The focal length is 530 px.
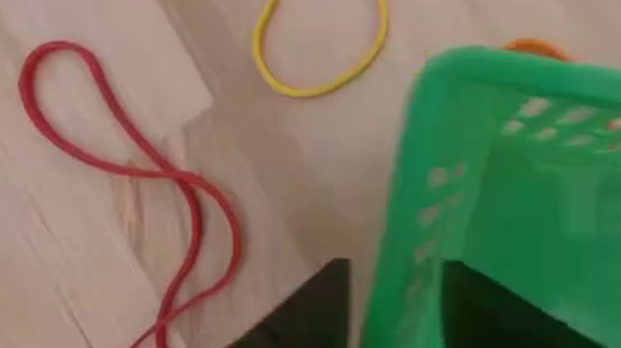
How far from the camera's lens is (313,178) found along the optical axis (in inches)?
5.78

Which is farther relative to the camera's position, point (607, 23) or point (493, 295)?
point (607, 23)

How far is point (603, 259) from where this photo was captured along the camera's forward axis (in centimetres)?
12.3

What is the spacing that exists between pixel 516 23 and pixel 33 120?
143 mm

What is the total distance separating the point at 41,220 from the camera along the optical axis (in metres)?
0.170

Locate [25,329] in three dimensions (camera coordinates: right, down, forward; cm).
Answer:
(-9.1, 5.0, 17.4)

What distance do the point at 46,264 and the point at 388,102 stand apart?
0.386ft

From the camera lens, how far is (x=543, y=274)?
126 millimetres

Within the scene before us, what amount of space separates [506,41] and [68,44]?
0.126m

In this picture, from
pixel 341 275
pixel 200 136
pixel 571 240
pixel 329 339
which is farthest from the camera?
pixel 200 136

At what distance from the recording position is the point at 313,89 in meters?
0.145

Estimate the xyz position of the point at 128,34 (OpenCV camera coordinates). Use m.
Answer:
(-0.053, -0.041, 0.159)

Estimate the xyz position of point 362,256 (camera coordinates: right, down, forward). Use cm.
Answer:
(1.5, 2.3, 14.4)

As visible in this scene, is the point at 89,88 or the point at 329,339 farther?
the point at 89,88

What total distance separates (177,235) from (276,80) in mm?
54

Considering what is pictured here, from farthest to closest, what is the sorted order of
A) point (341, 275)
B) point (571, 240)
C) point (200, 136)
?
point (200, 136) → point (571, 240) → point (341, 275)

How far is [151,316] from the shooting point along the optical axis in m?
0.162

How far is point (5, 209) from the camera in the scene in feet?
0.568

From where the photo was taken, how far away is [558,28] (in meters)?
0.129

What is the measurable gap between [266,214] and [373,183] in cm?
3.2

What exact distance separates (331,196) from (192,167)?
0.139ft

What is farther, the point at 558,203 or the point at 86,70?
the point at 86,70

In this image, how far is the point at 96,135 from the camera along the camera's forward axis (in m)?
0.163
